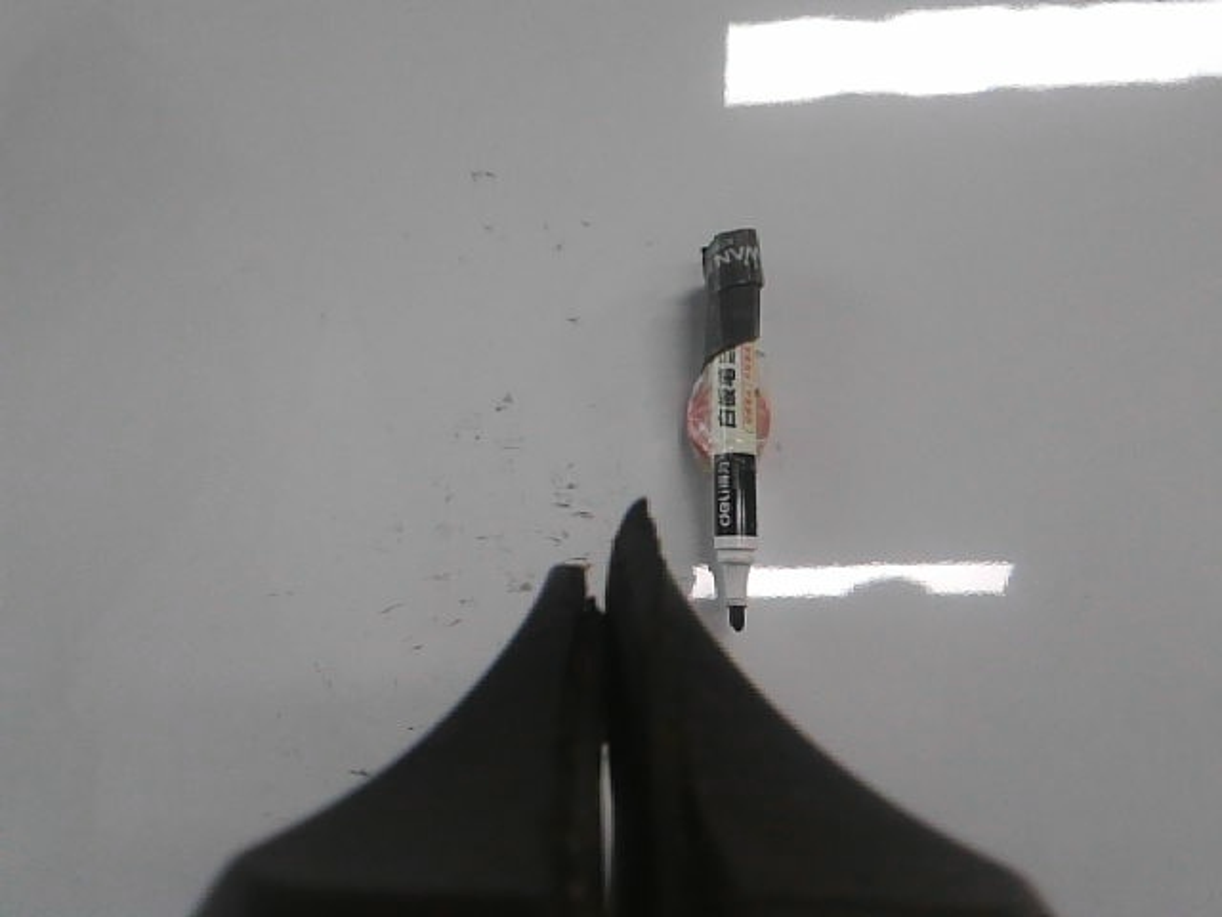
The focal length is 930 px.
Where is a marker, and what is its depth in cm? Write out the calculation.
Position in the image: (732, 256)
Endpoints: (729, 232), (735, 629)
Size in pixels = √((735 - 729)² + (629 - 232)²) = 397 px
Actual size ≈ 13.7 cm
Depth = focal length × actual size / size in pixels = 930 × 13.7 / 397 = 32.1 cm
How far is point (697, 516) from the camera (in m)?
0.34
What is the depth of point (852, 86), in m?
0.37
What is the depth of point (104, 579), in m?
0.34
